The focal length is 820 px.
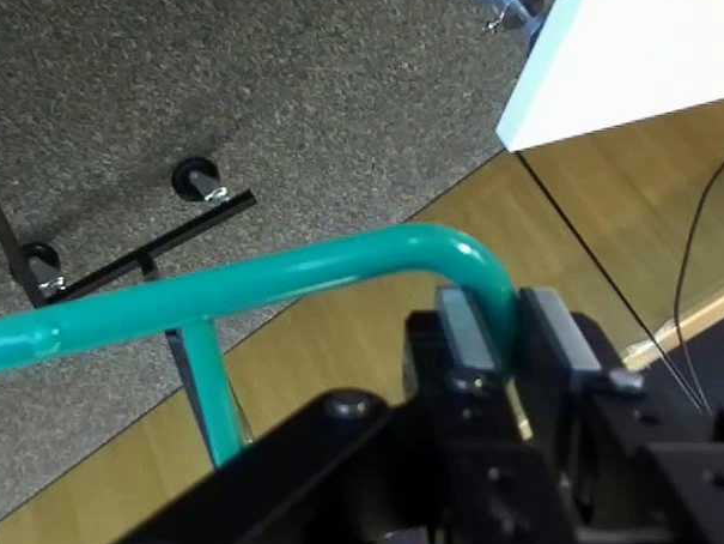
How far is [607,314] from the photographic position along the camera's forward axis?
198.3 centimetres

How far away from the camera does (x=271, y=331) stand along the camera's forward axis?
7.951ft

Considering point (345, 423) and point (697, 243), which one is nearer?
point (345, 423)

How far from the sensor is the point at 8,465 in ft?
8.023

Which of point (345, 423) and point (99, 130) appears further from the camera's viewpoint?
point (99, 130)

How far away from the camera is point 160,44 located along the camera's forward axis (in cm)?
139.4

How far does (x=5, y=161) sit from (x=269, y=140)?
53.8 cm

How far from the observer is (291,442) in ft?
0.367

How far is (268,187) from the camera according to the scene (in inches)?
73.89

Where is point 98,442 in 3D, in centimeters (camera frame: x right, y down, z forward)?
(-83.5, 54.0, 259.1)

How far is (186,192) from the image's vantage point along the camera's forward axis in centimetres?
163.6

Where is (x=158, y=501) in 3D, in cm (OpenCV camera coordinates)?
(-61.3, 68.8, 247.0)

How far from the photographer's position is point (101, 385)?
90.22 inches

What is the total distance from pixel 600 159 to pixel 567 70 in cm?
154.3

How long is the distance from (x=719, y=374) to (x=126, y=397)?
159.9 centimetres

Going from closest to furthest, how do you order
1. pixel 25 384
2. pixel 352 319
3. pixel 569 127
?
pixel 569 127, pixel 25 384, pixel 352 319

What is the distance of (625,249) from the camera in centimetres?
200.0

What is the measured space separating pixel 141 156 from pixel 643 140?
4.010 feet

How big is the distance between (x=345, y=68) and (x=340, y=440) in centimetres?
161.0

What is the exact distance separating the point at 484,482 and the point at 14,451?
8.404 ft

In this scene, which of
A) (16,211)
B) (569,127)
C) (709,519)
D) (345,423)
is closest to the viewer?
(709,519)

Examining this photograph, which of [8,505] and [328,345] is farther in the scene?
[8,505]

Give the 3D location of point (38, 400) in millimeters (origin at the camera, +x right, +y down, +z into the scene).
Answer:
(-878, 349, 2210)
